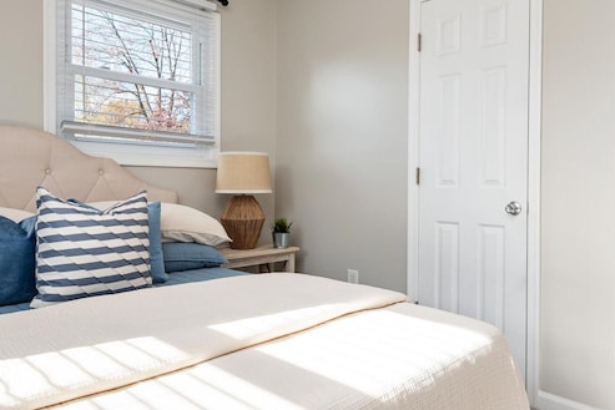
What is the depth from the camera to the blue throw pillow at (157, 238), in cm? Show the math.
Edges: (152, 201), (160, 283)
True size across the view ~ 37.2 cm
Size in the image = sqrt((160 - 152)**2 + (283 - 201)**2) = 82 px
Focal length ~ 460 px
Depth = focal length * true size / size in the image = 460 * 37.2 / 82 = 208.7 cm
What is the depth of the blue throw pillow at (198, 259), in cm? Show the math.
Edges: (163, 260), (223, 255)
True size across the view ~ 30.4 cm
Size in the image = sqrt((223 - 163)**2 + (260 - 255)**2) = 60 px
Depth = focal length * true size / size in the image = 460 * 30.4 / 60 = 233.1 cm
